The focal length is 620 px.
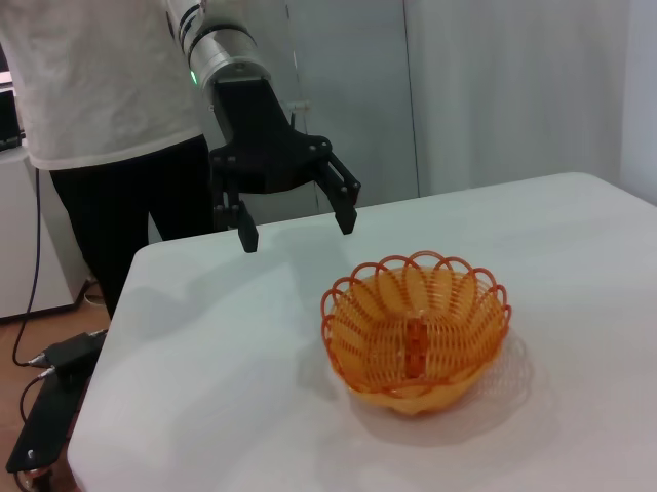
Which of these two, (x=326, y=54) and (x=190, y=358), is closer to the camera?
(x=190, y=358)

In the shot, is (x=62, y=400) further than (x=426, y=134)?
No

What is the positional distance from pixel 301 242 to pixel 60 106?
598mm

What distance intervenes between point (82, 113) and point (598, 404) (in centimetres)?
97.4

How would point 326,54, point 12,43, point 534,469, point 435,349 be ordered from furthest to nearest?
1. point 326,54
2. point 12,43
3. point 435,349
4. point 534,469

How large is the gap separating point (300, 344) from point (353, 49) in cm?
148.3

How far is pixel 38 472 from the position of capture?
142.5cm

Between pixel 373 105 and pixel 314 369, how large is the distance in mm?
1540

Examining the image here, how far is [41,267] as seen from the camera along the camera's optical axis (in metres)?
2.145

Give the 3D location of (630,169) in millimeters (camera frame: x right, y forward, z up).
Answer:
(390, 829, 103)

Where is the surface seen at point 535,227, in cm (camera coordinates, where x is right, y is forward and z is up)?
(23.0, 71.9, 2.4)

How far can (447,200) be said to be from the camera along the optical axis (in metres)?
0.825

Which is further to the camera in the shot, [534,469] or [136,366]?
[136,366]

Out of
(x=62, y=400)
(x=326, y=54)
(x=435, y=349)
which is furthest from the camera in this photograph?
(x=326, y=54)

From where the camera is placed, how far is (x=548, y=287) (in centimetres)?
59.1

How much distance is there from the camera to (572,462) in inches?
15.41

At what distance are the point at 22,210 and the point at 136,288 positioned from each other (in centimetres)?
157.3

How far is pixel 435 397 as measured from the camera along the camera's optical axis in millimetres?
408

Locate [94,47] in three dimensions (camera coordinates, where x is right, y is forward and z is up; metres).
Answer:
(-0.399, 1.043, 0.333)

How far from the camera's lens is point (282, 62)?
185.3cm

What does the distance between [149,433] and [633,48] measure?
713 mm

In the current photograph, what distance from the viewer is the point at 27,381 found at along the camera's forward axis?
6.129 ft

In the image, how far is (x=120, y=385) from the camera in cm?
51.1
